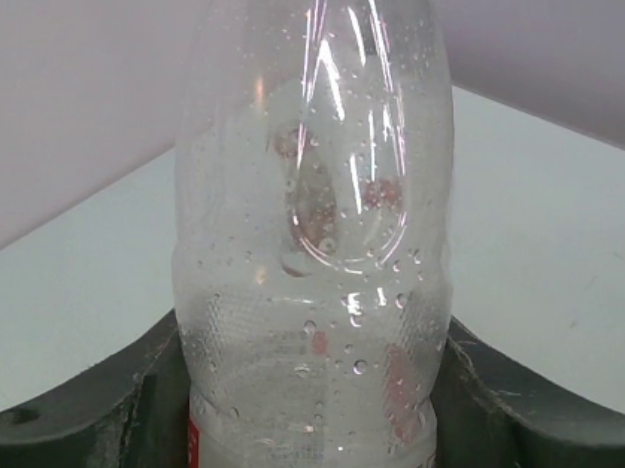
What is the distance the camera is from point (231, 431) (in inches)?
3.80

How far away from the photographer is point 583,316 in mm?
531

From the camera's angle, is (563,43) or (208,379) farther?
(563,43)

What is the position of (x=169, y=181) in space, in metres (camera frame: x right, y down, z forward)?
(-0.181, -0.067, 0.738)

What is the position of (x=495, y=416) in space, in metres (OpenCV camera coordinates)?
(0.025, 0.024, 0.077)

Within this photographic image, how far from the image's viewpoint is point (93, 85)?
26.82 inches

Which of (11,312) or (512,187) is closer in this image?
(11,312)

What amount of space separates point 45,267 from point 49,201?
9.6 centimetres

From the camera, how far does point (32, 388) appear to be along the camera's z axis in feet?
1.76

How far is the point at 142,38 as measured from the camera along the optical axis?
70.2cm

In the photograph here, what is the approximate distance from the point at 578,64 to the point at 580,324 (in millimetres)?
396

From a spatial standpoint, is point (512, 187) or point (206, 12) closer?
point (512, 187)

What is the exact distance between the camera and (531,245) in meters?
0.60

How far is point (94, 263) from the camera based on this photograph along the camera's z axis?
2.122 feet

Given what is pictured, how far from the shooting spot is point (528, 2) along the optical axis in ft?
2.50

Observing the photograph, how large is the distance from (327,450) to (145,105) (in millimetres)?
714

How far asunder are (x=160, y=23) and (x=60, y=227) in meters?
0.28
